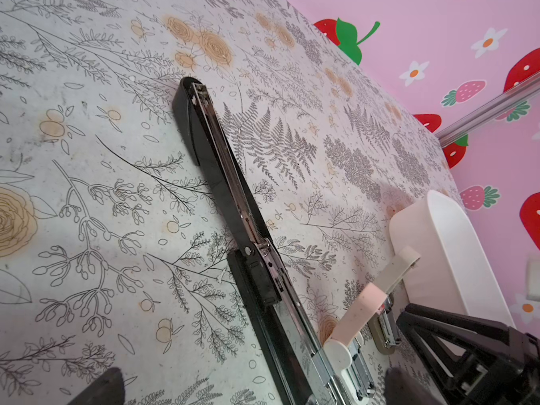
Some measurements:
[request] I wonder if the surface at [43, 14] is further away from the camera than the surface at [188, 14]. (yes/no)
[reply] no
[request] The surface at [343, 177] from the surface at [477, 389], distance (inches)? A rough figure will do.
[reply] approx 10 inches
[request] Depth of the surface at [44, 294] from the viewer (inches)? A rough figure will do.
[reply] About 5 inches.
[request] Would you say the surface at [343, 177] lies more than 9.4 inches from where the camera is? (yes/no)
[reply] yes
